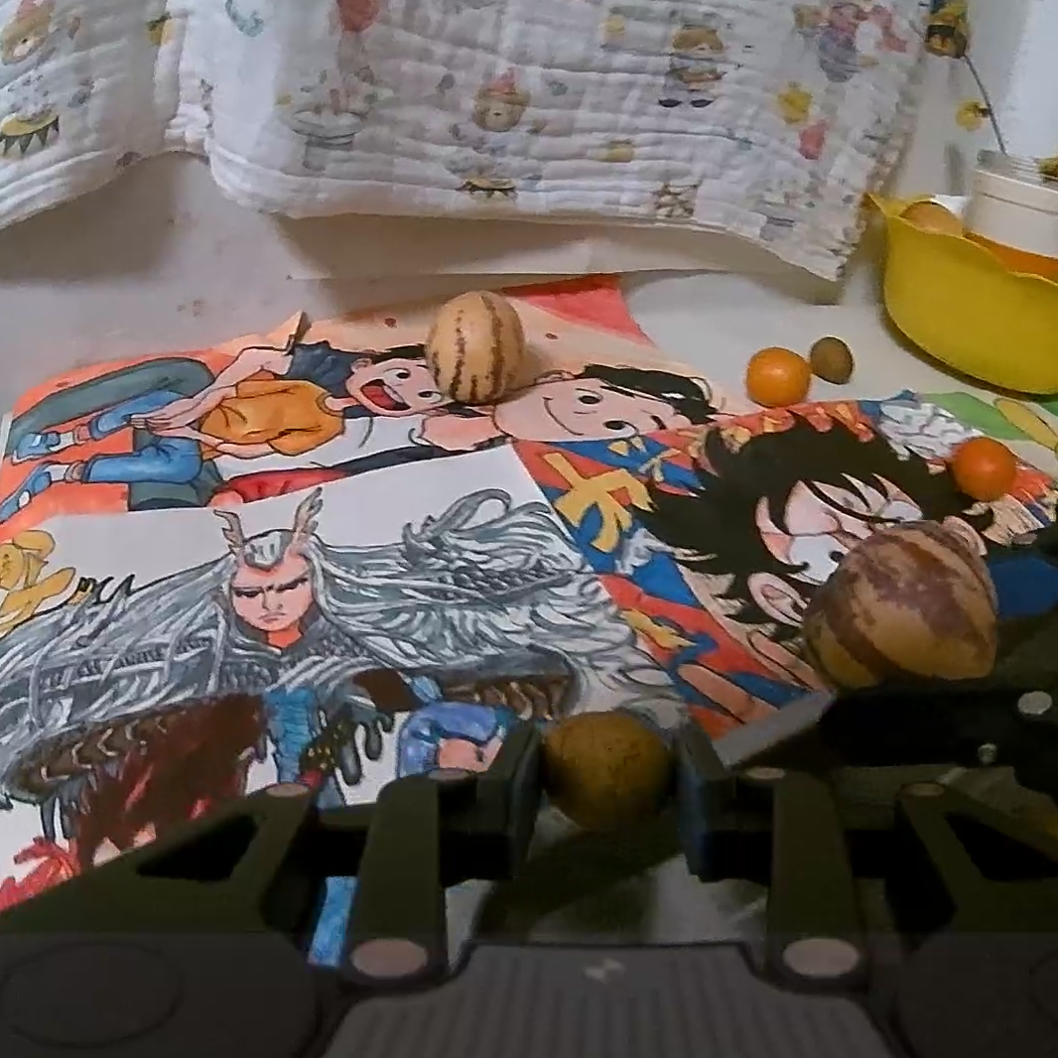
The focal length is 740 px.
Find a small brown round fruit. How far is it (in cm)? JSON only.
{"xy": [606, 768], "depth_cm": 14.2}
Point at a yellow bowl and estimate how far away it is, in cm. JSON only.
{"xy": [996, 315], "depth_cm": 41.2}
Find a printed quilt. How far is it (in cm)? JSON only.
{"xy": [401, 37], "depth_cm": 27.0}
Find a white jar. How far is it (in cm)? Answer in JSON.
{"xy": [1026, 205], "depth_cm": 38.9}
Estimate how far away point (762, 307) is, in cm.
51.6
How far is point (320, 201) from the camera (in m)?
0.284
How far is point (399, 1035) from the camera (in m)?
0.047
